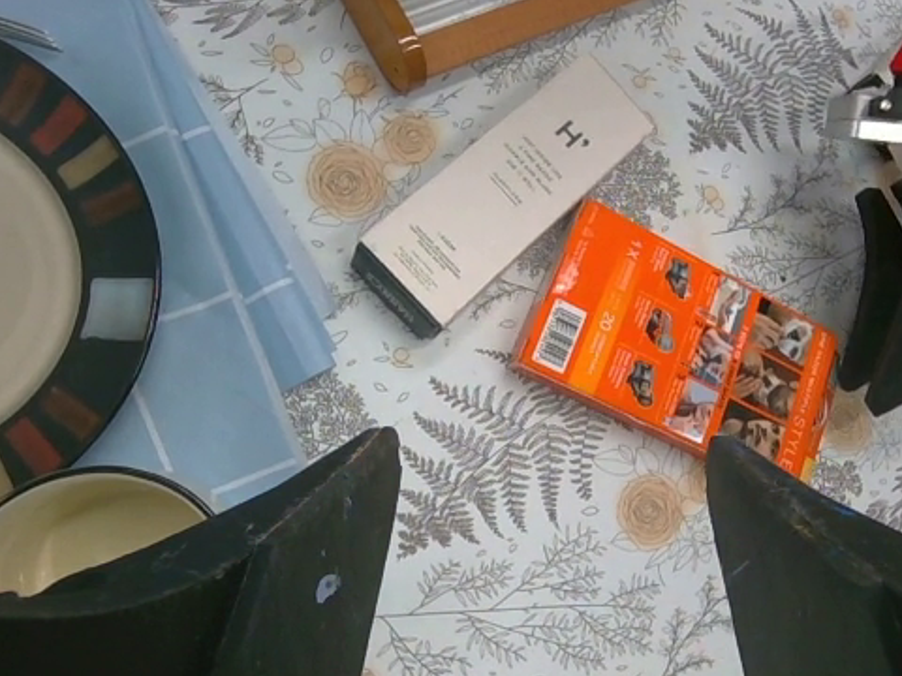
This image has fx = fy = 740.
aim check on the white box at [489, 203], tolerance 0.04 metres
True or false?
False
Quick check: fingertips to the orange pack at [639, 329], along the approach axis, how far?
18.1 centimetres ahead.
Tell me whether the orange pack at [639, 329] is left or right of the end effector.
Easy: right.
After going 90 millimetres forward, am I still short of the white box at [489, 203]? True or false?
True
